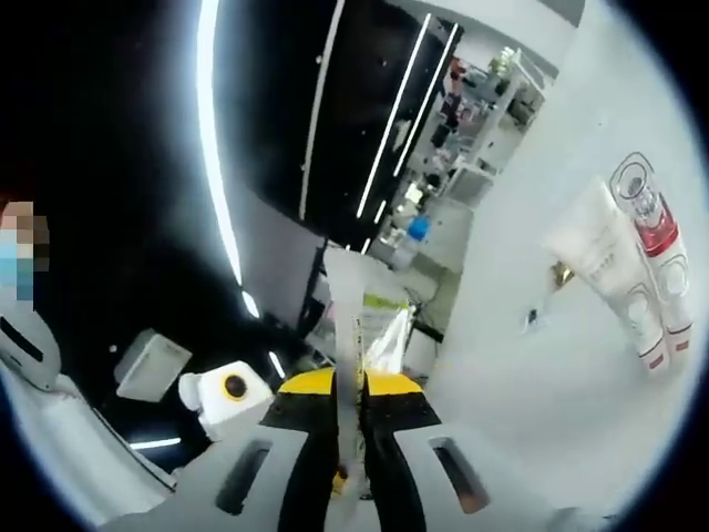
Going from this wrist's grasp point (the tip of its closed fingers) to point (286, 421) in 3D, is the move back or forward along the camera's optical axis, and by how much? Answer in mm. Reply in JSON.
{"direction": "back", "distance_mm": 65}

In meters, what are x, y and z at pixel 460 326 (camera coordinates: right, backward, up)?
(0.308, -0.597, -0.167)

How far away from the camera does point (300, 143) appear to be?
9.033ft

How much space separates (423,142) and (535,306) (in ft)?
16.185

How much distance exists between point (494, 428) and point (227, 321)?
3652 mm

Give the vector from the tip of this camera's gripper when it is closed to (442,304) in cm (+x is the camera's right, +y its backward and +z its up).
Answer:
(123.1, -286.8, -44.9)

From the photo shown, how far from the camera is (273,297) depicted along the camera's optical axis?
3.149 ft

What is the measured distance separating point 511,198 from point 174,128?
2.288 m

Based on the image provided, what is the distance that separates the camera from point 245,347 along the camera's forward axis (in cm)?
374.3

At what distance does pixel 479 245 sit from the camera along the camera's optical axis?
79.7 cm

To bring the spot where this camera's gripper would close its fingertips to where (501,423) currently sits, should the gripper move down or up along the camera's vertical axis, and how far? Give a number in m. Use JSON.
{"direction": "down", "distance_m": 0.171}

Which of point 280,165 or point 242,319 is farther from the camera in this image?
point 242,319

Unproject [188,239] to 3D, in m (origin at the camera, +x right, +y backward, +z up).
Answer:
(-1.717, -2.058, 0.288)

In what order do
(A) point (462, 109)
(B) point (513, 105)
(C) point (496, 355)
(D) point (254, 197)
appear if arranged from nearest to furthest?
(C) point (496, 355) → (D) point (254, 197) → (B) point (513, 105) → (A) point (462, 109)

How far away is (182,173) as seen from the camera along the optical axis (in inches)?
63.05

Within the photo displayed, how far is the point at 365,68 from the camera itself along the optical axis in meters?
2.668

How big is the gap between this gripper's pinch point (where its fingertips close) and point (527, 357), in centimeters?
30.9

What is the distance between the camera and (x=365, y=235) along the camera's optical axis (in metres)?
5.582

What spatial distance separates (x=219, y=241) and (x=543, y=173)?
283.7 cm

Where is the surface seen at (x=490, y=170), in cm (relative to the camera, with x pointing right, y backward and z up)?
(139.0, -190.6, 96.8)

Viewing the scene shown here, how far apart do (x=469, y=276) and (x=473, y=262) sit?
0.067 metres

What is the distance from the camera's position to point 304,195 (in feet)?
11.512

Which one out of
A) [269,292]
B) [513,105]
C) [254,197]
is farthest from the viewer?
[513,105]

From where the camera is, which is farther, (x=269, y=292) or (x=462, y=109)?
(x=462, y=109)

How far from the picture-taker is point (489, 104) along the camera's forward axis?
2424 millimetres

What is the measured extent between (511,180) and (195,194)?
244.9 cm
